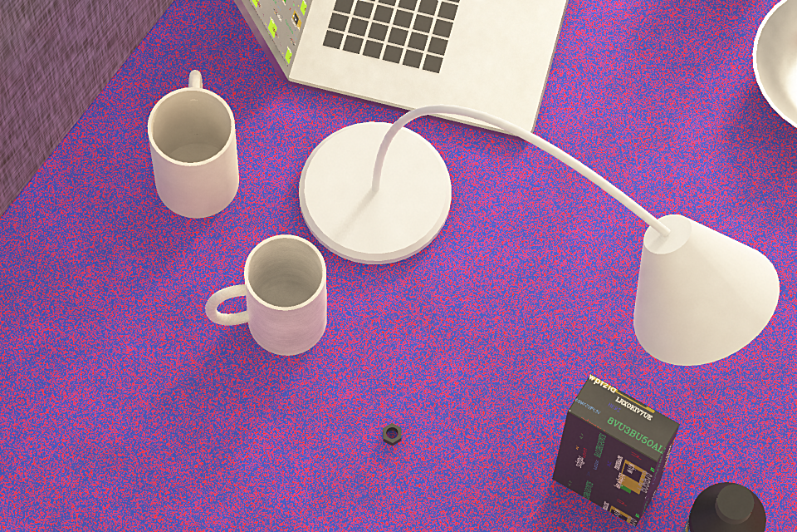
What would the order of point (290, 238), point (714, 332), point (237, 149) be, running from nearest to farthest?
point (714, 332), point (290, 238), point (237, 149)

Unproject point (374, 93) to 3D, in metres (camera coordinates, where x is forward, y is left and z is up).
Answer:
(2.482, 0.022, 0.158)

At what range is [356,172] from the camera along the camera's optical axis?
2.444 metres

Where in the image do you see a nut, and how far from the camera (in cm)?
[392, 428], 236.4 cm

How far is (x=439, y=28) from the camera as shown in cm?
250.9

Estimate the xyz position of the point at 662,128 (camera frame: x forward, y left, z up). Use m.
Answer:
(2.488, -0.243, 0.126)

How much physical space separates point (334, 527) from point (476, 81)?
442 millimetres

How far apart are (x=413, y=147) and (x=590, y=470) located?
1.184 ft

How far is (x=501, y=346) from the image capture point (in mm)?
2401

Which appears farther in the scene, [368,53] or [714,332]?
[368,53]

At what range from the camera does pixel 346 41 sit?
8.206 feet

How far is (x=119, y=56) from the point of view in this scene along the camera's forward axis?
9.340 ft

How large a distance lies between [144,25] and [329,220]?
0.525 meters

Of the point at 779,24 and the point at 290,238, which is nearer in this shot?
the point at 290,238

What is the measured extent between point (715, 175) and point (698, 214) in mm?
43

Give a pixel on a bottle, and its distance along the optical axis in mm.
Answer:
(726, 510), 2196 mm

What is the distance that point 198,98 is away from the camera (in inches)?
93.82

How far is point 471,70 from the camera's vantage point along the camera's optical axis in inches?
98.18

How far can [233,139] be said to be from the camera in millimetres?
2359
